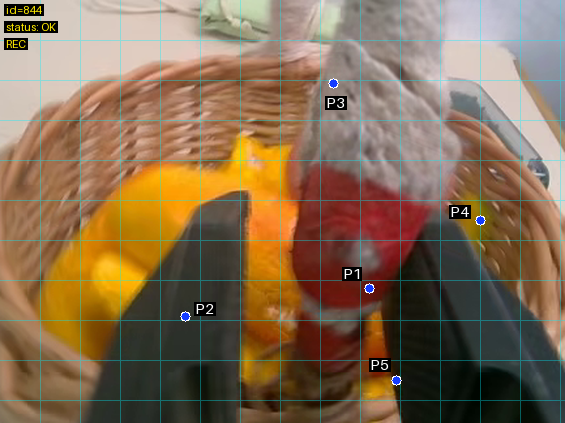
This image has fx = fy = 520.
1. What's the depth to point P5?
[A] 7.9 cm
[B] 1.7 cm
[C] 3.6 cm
[A] 7.9 cm
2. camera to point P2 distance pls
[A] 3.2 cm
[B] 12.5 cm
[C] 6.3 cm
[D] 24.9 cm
[C] 6.3 cm
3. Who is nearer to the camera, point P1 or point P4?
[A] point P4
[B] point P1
[B] point P1
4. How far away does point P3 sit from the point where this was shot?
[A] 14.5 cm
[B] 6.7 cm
[B] 6.7 cm
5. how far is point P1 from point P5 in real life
1.7 cm
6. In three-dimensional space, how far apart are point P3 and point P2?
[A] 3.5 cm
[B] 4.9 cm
[A] 3.5 cm
